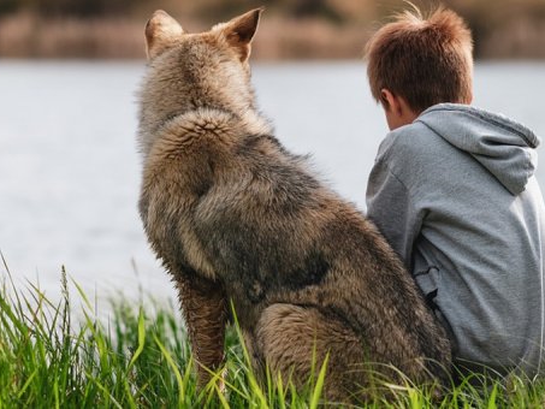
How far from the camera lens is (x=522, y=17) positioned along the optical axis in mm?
31601

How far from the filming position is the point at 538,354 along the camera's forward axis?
3.53 m

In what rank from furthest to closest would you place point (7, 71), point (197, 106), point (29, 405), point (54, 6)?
point (7, 71) → point (54, 6) → point (197, 106) → point (29, 405)

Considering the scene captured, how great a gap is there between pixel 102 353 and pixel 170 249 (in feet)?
1.79

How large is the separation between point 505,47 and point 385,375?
2933 cm

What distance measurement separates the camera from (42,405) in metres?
3.29

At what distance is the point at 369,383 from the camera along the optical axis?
3391 mm

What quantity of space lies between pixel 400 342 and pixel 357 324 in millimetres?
156

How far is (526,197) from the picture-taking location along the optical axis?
3613 mm

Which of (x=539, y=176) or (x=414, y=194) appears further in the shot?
(x=539, y=176)

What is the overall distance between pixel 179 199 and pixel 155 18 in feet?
3.65

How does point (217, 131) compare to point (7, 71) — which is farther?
point (7, 71)

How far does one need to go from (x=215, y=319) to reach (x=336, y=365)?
0.64 meters

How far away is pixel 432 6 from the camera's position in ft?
13.8

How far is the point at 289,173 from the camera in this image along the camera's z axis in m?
3.70

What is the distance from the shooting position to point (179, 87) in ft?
13.5

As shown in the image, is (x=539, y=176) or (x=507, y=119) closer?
(x=507, y=119)

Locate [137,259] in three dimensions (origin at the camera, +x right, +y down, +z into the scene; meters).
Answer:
(-1.61, 0.65, 11.67)

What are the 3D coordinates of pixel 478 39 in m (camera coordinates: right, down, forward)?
(6.91, -5.56, 33.16)

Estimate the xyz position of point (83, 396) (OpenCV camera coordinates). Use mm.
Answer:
(-678, 689, 3514)

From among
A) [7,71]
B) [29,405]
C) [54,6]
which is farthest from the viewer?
[7,71]

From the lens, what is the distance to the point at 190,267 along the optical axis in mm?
3809

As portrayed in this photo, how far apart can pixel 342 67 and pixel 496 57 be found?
1346 cm
